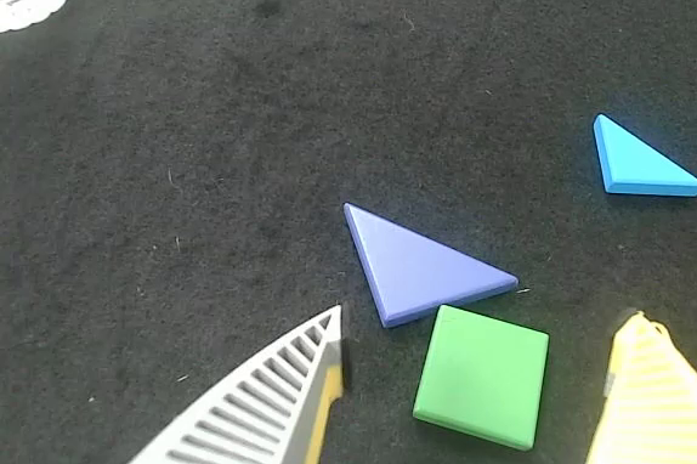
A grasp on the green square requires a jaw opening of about 3.4 cm.
